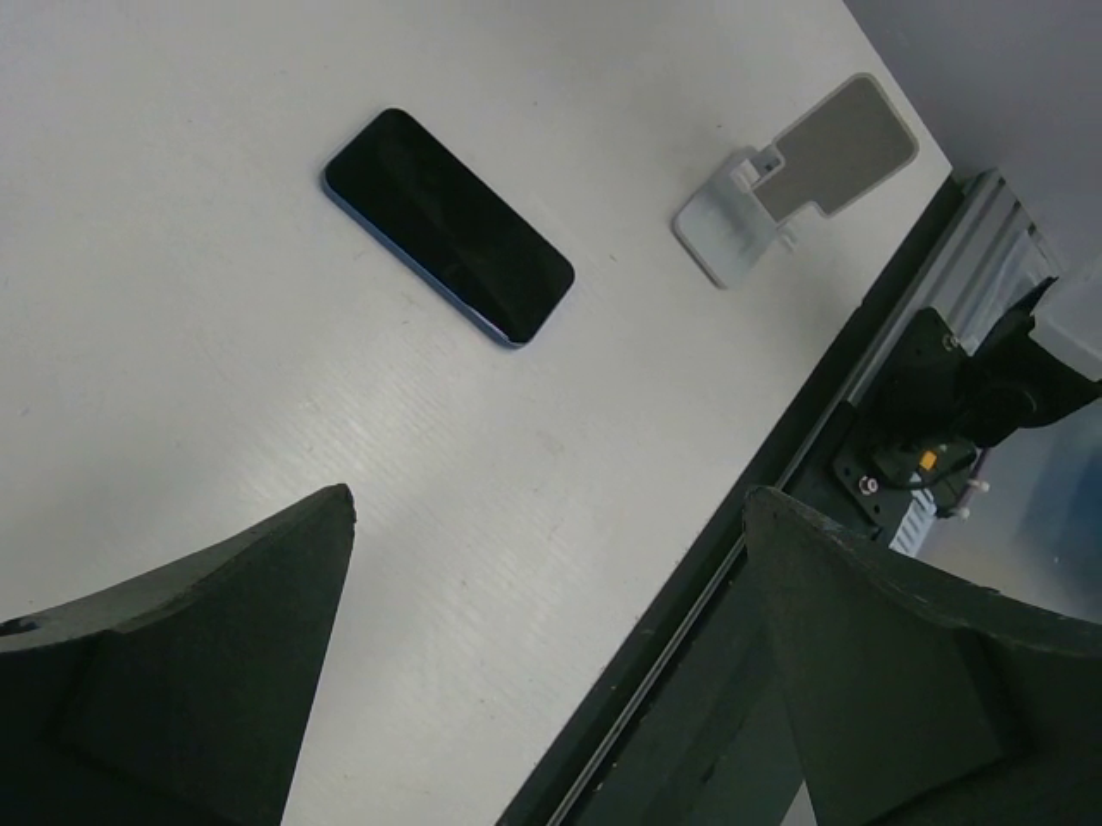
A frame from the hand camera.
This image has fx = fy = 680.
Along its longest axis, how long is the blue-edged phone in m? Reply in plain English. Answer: 0.146 meters or so.
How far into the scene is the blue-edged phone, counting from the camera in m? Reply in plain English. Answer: It's 0.385 meters away.
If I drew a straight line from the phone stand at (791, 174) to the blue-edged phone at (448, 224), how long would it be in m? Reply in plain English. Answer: I get 0.227 meters.
